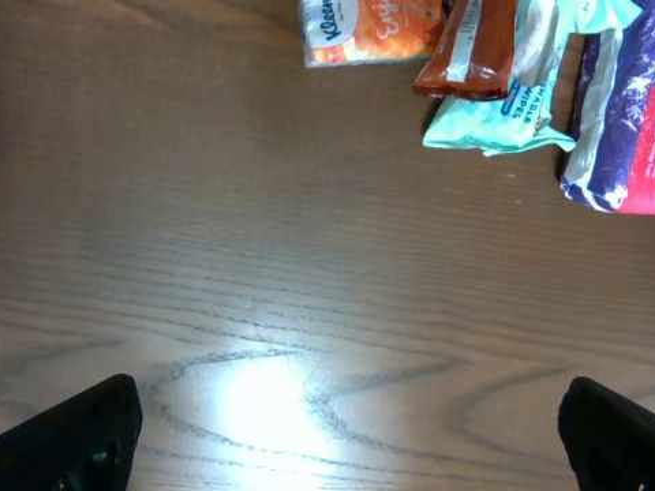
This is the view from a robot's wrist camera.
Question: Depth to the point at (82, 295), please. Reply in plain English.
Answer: 26.7 centimetres or so.

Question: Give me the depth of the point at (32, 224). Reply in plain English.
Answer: Depth: 25.6 centimetres.

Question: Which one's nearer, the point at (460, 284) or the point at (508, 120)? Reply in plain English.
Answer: Going with the point at (508, 120).

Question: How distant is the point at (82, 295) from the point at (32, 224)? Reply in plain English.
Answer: Around 4.8 centimetres, point to point.

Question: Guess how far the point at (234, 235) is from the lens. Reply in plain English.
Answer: 26.8 centimetres.

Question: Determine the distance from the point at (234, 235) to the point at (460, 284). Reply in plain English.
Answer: Roughly 14.8 centimetres.

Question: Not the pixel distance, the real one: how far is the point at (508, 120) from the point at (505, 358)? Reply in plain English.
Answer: Somewhere around 16.3 centimetres.

